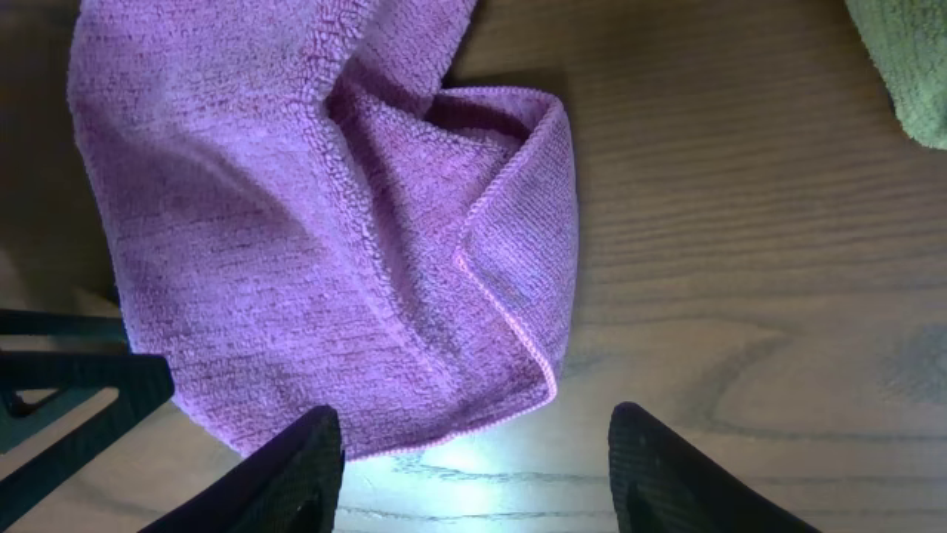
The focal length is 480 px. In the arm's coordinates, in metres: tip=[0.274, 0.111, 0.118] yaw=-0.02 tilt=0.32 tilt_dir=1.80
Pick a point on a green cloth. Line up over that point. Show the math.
Green cloth: at (903, 24)
Where the gripper would land: (491, 319)
Offset right in the image ≈ 0.148 m
Offset up in the image ≈ 0.113 m
Image right, in the arm's axes = (cos(yaw), sin(yaw)) = (cos(-0.02), sin(-0.02)) = (1.000, -0.020)
Image up, in the arm's axes = (-sin(yaw), cos(yaw)) = (0.020, 1.000)
Move = offset right × image right + offset up × image up = 0.148 × (1.000, -0.020) + 0.113 × (0.020, 1.000) = (0.150, 0.110) m
New position = tip + move = (0.274, 0.111) + (0.150, 0.110) = (0.424, 0.221) m
Distance to move = √(0.150² + 0.110²) = 0.186 m
Lined up before the move (within 0.02 m)? 0.186 ≥ 0.02, so no
